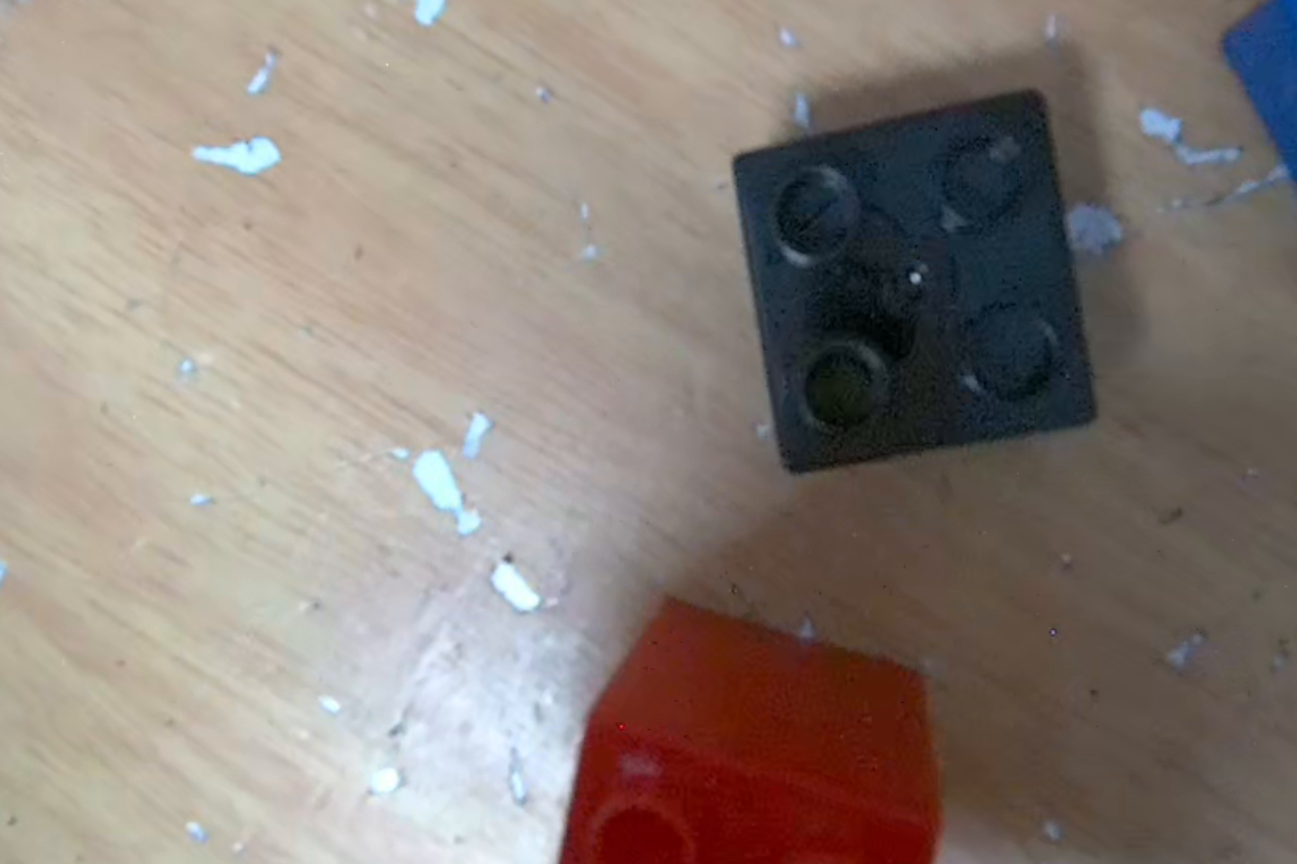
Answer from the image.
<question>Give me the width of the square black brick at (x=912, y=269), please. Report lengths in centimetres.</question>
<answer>3.1</answer>
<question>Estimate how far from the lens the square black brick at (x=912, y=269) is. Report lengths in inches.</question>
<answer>4.1</answer>
